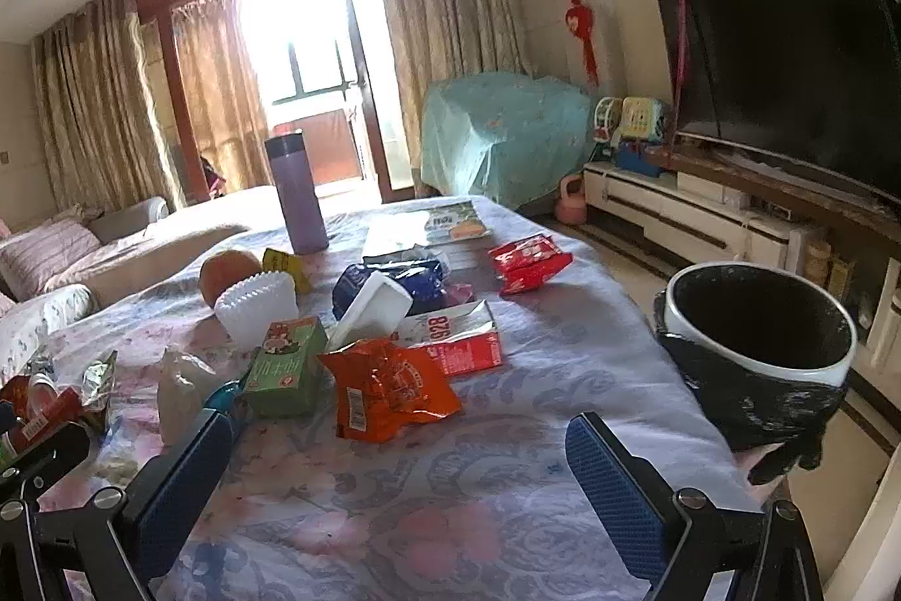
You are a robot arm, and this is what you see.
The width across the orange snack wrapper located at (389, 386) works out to 7.0 centimeters.
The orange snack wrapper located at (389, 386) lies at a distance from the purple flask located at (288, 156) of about 42.7 centimeters.
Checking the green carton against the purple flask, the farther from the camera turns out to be the purple flask.
